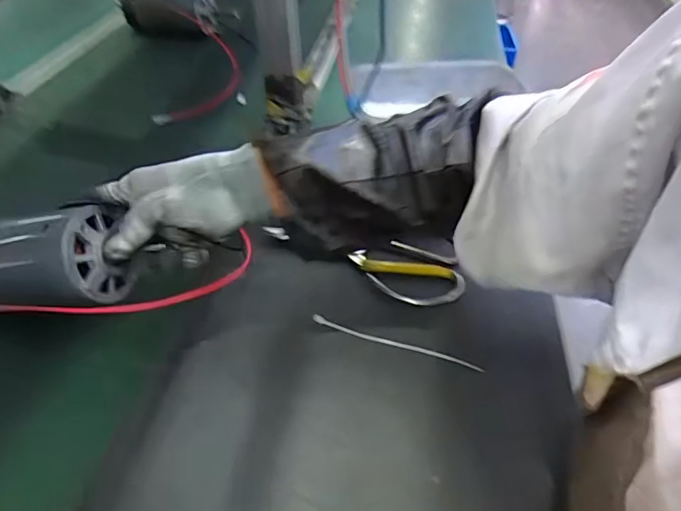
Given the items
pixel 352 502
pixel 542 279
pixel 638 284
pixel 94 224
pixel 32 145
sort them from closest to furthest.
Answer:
pixel 638 284 < pixel 542 279 < pixel 352 502 < pixel 94 224 < pixel 32 145

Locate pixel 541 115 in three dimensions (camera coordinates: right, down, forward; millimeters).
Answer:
(129, -90, 312)

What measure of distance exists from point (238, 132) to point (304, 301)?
36.6 cm

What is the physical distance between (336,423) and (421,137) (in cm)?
22.7

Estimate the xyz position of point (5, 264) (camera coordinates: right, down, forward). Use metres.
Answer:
(-0.276, 0.007, 0.420)

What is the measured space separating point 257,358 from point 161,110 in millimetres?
670

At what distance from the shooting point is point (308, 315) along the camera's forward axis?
44.7 centimetres

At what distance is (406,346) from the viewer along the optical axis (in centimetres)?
42.5

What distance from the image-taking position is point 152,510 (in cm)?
31.8

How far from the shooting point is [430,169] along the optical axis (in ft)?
1.21

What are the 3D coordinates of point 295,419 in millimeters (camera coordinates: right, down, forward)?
(-34, 126, 383)

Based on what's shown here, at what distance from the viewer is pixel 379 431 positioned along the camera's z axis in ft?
1.24

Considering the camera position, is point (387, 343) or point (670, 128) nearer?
point (670, 128)

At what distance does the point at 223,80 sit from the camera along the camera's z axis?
93.6cm

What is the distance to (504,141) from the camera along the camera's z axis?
34.0 cm

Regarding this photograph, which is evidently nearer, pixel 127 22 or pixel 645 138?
pixel 645 138

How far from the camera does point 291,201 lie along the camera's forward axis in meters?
0.37

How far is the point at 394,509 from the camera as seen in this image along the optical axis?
1.092 ft

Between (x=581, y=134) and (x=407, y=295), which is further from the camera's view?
(x=407, y=295)

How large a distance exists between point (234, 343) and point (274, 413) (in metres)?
0.07

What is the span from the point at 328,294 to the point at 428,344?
0.337 ft

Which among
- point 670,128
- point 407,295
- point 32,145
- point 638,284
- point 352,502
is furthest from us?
point 32,145

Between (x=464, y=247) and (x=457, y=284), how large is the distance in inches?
5.01
